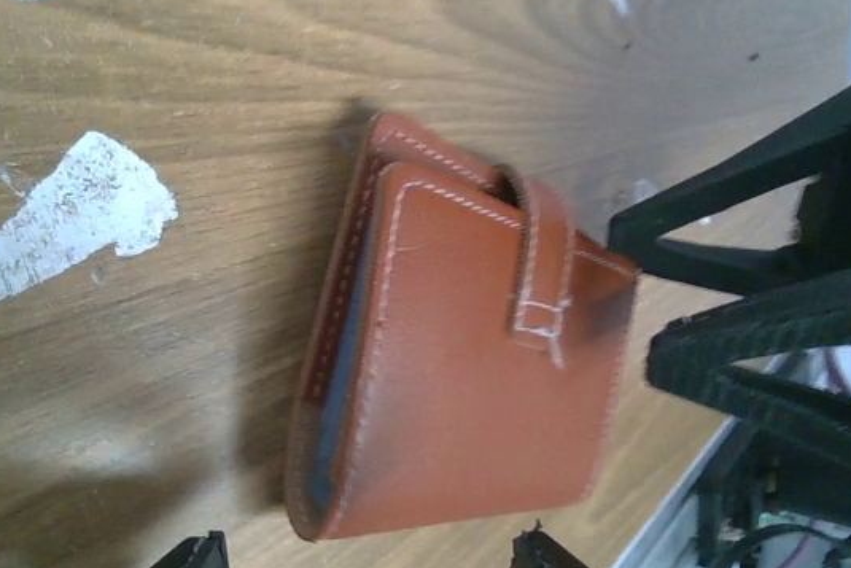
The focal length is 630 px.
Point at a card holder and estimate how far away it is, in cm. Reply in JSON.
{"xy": [454, 400], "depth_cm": 12.7}
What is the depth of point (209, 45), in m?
0.10
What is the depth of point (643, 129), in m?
0.22
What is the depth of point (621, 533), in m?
0.25
